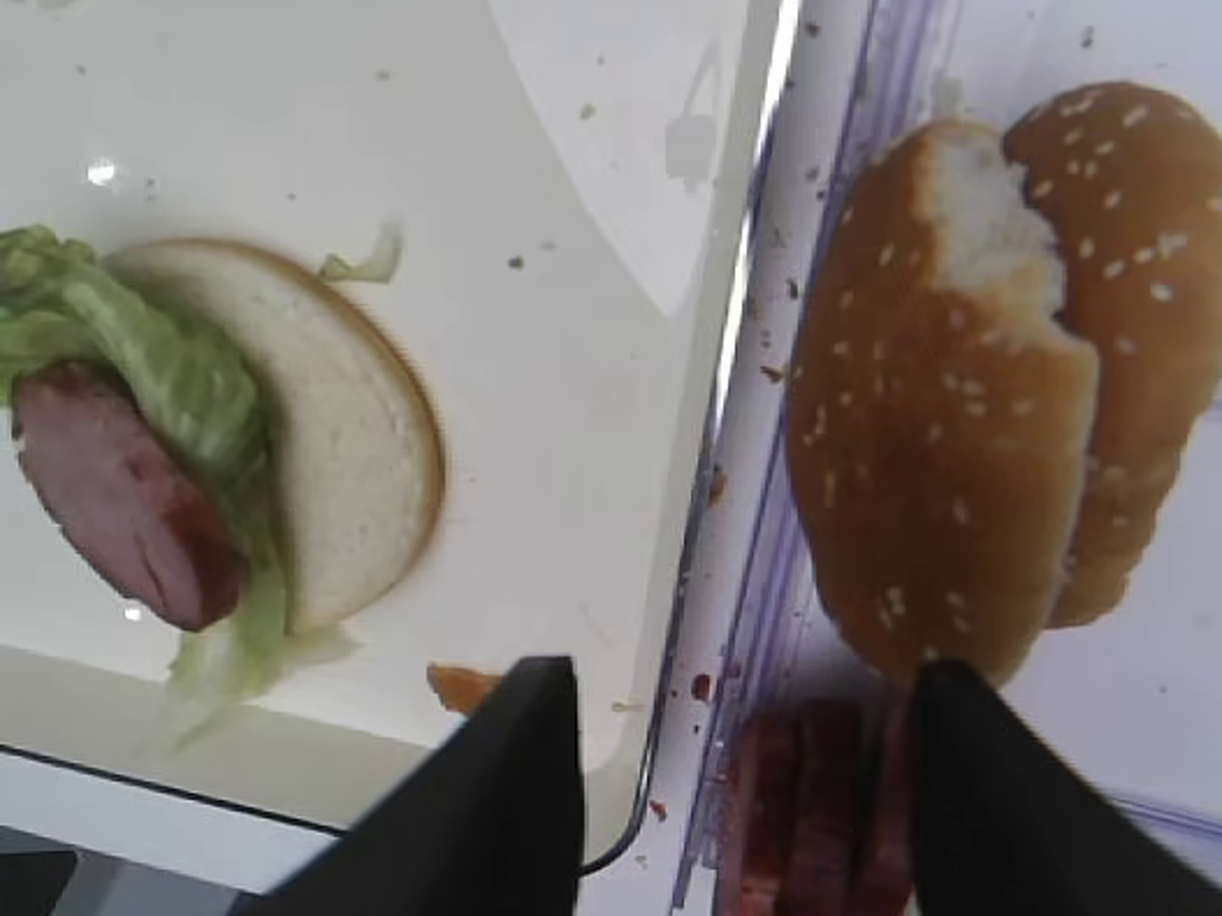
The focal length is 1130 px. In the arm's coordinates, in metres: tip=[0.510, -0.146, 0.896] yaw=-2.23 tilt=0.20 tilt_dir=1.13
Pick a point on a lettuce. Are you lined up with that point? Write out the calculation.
Lettuce: at (63, 309)
Where the gripper would land: (810, 524)
Gap right in the image ~ -0.142 m
Gap up in the image ~ 0.014 m
Image right, in the arm's axes = (cos(yaw), sin(yaw)) = (cos(-2.23), sin(-2.23)) = (-0.612, -0.790)
Image up, in the arm's axes = (-sin(yaw), cos(yaw)) = (0.790, -0.612)
Move = gap right * image right + gap up * image up = -0.142 * (-0.612, -0.790) + 0.014 * (0.790, -0.612) = (0.098, 0.104) m
New position = tip + move = (0.510, -0.146) + (0.098, 0.104) = (0.608, -0.042) m
Length of the move = sqrt(0.098**2 + 0.104**2) = 0.143 m
Lined up (within 0.02 m)? 0.143 >= 0.02, so no
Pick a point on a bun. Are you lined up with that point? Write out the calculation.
Bun: at (940, 390)
Where the gripper would land: (810, 524)
Gap right in the image ~ 0.018 m
Gap up in the image ~ 0.028 m
Image right, in the arm's axes = (cos(yaw), sin(yaw)) = (cos(-2.23), sin(-2.23)) = (-0.612, -0.790)
Image up, in the arm's axes = (-sin(yaw), cos(yaw)) = (0.790, -0.612)
Move = gap right * image right + gap up * image up = 0.018 * (-0.612, -0.790) + 0.028 * (0.790, -0.612) = (0.011, -0.031) m
New position = tip + move = (0.510, -0.146) + (0.011, -0.031) = (0.521, -0.177) m
Length of the move = sqrt(0.011**2 + (-0.031)**2) = 0.033 m
Lined up (within 0.02 m)? 0.033 >= 0.02, so no
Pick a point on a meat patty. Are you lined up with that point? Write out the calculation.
Meat patty: at (121, 499)
Where the gripper would land: (810, 524)
Gap right in the image ~ -0.138 m
Gap up in the image ~ -0.025 m (measured parallel to the ground, though from here the point appears above the landing spot)
Image right, in the arm's axes = (cos(yaw), sin(yaw)) = (cos(-2.23), sin(-2.23)) = (-0.612, -0.790)
Image up, in the arm's axes = (-sin(yaw), cos(yaw)) = (0.790, -0.612)
Move = gap right * image right + gap up * image up = -0.138 * (-0.612, -0.790) + (-0.025) * (0.790, -0.612) = (0.065, 0.124) m
New position = tip + move = (0.510, -0.146) + (0.065, 0.124) = (0.575, -0.022) m
Length of the move = sqrt(0.065**2 + 0.124**2) = 0.140 m
Lined up (within 0.02 m)? 0.140 >= 0.02, so no
